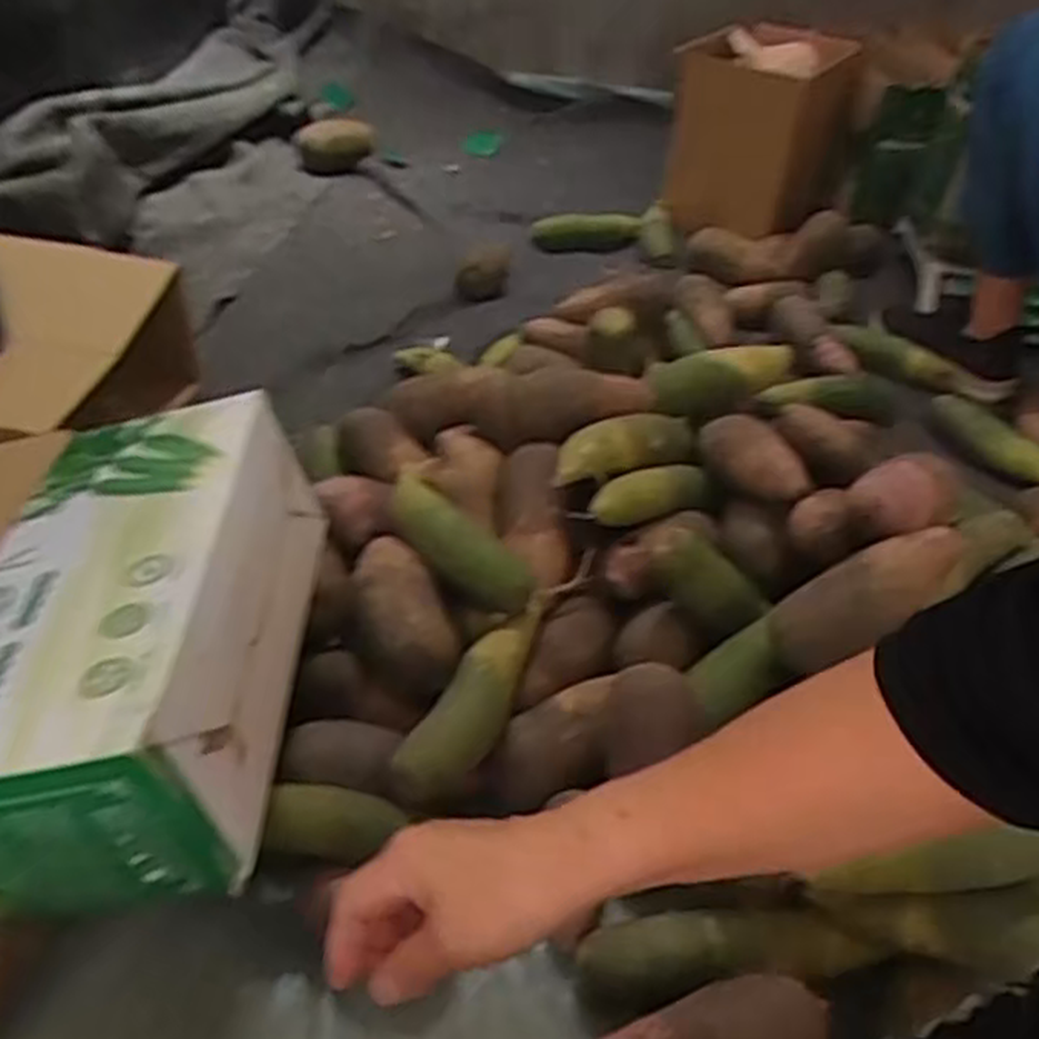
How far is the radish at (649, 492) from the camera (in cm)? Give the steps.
Opposite edges: (587, 512), (709, 479)
Real size ≈ 11.8 cm
Apparent size = sqrt((709 - 587)^2 + (512 - 479)^2) = 126 px
Focal length ≈ 950 px
Depth = focal length * real size / apparent size = 950 * 11.8 / 126 = 89.0 cm
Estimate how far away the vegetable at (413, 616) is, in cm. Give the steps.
Opposite edges: (366, 545), (436, 695)
Real size ≈ 14.1 cm
Apparent size = sqrt((436 - 366)^2 + (695 - 545)^2) = 166 px
Depth = focal length * real size / apparent size = 950 * 14.1 / 166 = 80.7 cm
